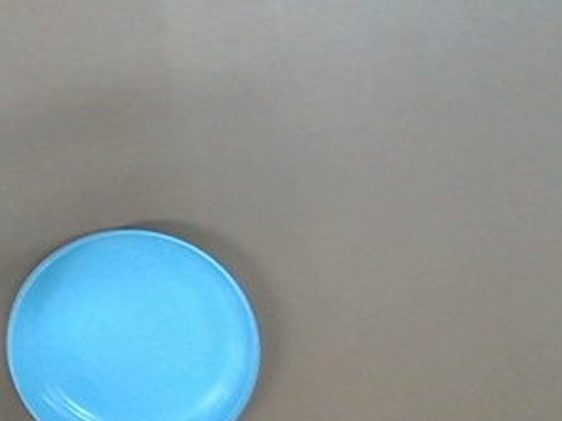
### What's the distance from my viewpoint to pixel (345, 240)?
60.3cm

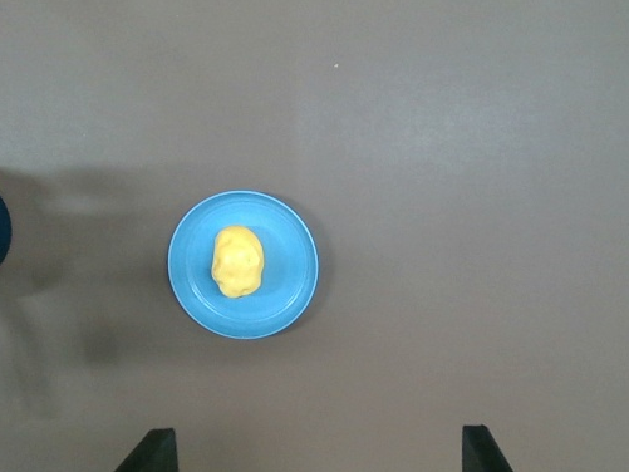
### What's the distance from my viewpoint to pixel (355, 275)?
66.5cm

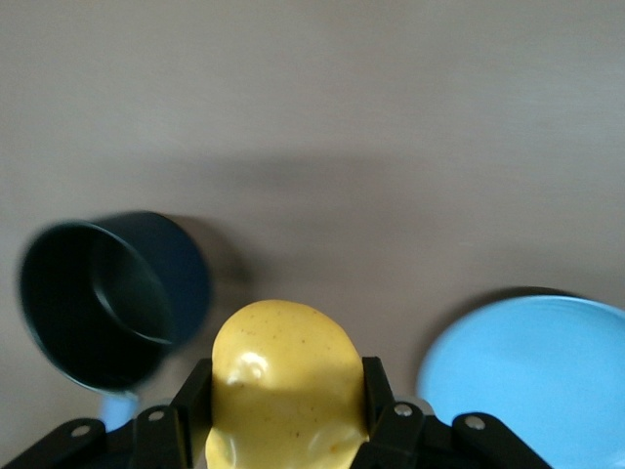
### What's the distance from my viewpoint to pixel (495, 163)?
30.9cm

